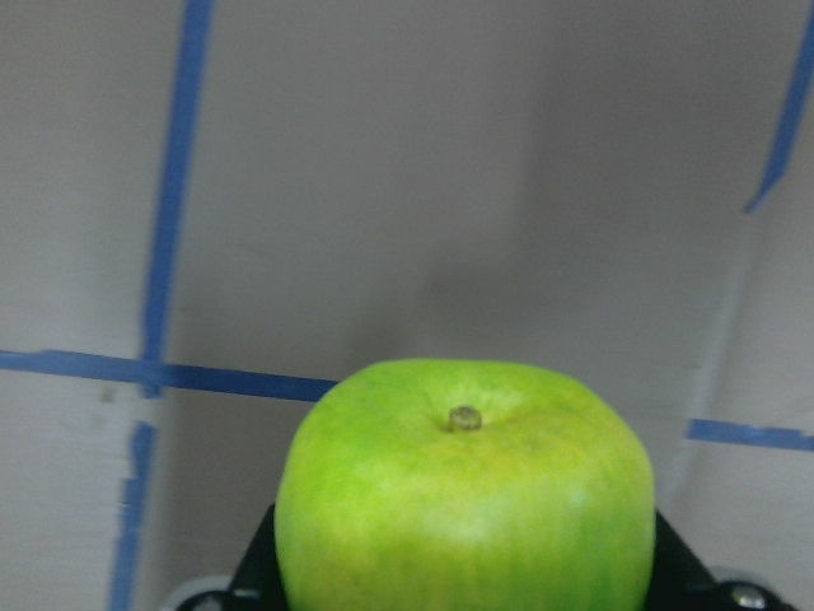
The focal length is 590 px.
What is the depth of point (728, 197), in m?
0.25
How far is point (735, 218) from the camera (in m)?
0.25
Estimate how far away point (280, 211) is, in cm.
23.3
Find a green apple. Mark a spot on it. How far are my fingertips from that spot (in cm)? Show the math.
Where the fingertips would meet: pixel (456, 519), depth: about 16.0 cm
Green apple: pixel (464, 498), depth: about 13.1 cm
Ahead = object depth - fingertip depth = 13.1 - 16.0 = -2.9 cm
Right of the fingertips: about 0.0 cm
Down from the fingertips: about -1.5 cm
Total distance = sqrt(ahead^2 + right^2 + down^2) = sqrt((-2.9)^2 + 0.0^2 + (-1.5)^2) = 3.3 cm
